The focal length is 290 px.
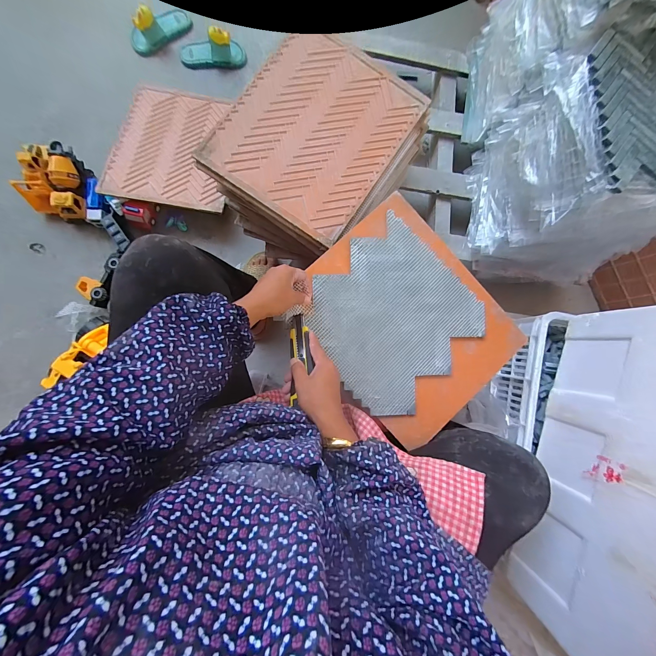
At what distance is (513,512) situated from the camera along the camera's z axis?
35.4cm

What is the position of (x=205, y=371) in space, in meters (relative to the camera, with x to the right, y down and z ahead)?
(-0.133, 0.047, 0.312)

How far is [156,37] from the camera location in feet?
2.254

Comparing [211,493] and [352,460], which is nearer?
[211,493]

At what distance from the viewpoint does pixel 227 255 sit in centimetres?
74.7

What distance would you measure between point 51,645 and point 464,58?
3.644ft

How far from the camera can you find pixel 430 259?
485 millimetres

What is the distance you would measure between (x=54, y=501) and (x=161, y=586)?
0.273ft

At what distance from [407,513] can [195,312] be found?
0.995 ft

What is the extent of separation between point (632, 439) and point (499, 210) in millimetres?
459

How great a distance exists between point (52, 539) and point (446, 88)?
3.420ft

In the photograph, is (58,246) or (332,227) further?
(58,246)

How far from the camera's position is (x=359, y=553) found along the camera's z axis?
0.293 metres

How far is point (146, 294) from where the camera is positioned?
320 millimetres

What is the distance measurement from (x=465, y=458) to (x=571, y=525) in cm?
23.5

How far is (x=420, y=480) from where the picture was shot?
14.98 inches

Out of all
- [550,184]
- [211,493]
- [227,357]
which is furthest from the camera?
[550,184]

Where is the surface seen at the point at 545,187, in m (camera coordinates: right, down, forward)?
(0.382, -0.246, 0.504)

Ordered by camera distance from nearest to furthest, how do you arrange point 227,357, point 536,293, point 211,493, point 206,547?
point 206,547
point 211,493
point 227,357
point 536,293

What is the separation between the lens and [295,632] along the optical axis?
0.498ft

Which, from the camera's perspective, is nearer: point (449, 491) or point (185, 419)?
point (185, 419)

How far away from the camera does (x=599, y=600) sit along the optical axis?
39.0 centimetres

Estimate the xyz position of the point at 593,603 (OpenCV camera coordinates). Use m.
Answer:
(0.365, 0.378, 0.395)
